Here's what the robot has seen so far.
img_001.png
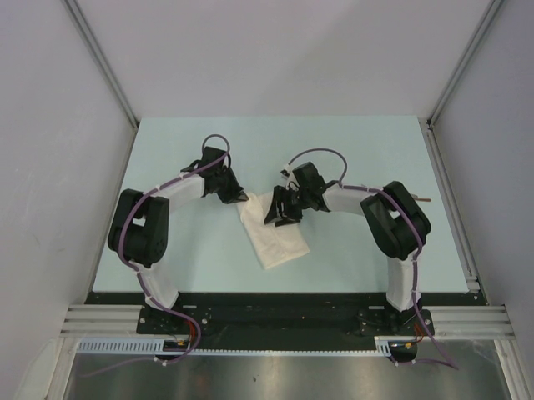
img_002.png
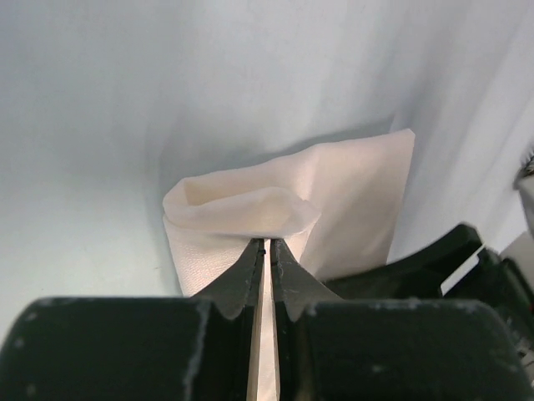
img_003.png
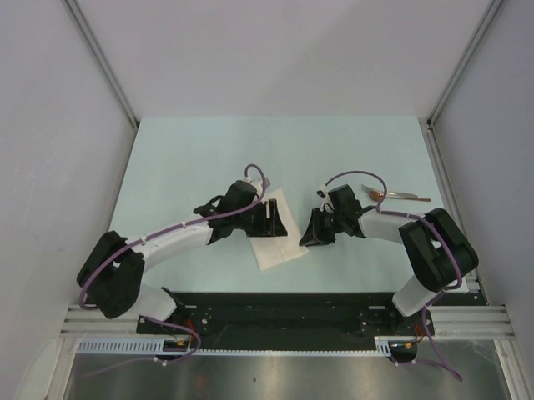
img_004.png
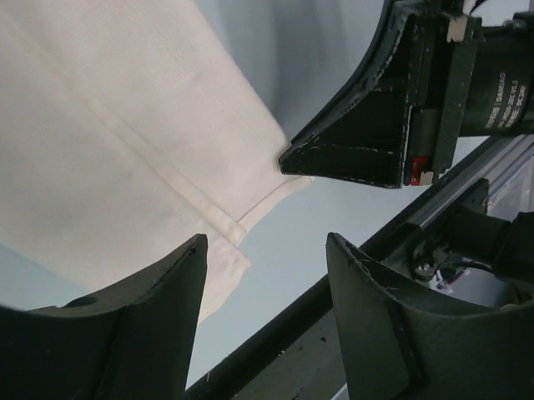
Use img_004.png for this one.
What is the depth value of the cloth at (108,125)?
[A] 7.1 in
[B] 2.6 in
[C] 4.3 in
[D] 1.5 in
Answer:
[A] 7.1 in
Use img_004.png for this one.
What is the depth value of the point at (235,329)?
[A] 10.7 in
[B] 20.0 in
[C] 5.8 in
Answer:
[A] 10.7 in
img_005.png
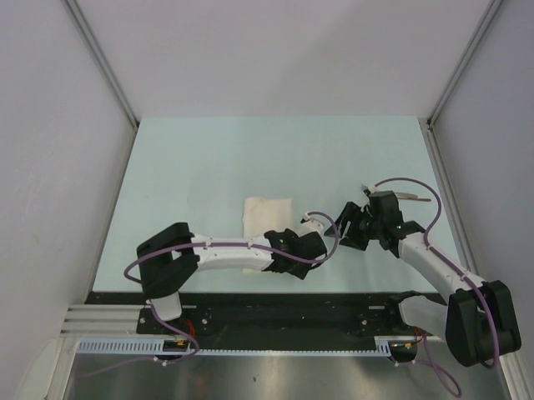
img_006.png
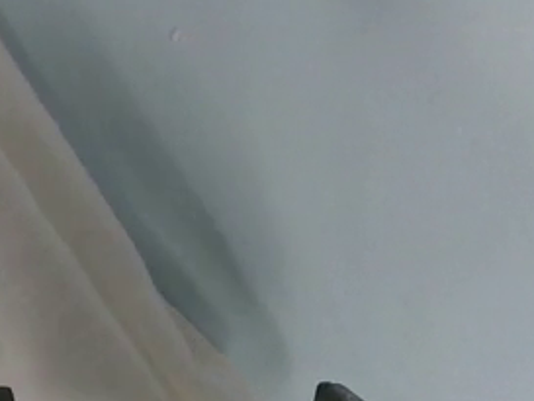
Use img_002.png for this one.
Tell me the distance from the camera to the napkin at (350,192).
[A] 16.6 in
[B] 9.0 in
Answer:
[B] 9.0 in
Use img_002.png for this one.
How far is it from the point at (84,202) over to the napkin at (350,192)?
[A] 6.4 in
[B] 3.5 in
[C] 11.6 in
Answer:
[A] 6.4 in
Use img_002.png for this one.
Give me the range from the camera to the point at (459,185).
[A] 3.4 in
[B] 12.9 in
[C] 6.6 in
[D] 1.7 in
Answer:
[B] 12.9 in
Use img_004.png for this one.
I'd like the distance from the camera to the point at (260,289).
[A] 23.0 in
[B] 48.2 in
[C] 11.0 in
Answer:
[C] 11.0 in
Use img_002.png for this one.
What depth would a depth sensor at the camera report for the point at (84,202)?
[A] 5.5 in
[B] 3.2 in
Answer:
[A] 5.5 in
